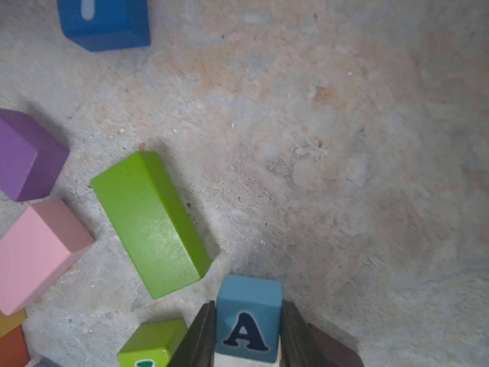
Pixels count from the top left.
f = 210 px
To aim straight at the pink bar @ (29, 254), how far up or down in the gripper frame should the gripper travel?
0.5in up
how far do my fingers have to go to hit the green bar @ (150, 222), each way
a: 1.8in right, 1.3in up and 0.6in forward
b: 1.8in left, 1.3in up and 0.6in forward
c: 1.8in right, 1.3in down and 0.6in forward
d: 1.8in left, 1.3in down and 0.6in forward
b
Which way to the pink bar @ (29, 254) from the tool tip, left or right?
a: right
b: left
b
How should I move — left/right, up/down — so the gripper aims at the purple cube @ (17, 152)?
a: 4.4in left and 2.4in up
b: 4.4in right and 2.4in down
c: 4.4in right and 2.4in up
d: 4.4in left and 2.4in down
a
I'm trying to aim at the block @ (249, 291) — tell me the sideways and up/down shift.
0.0in left and 0.5in up
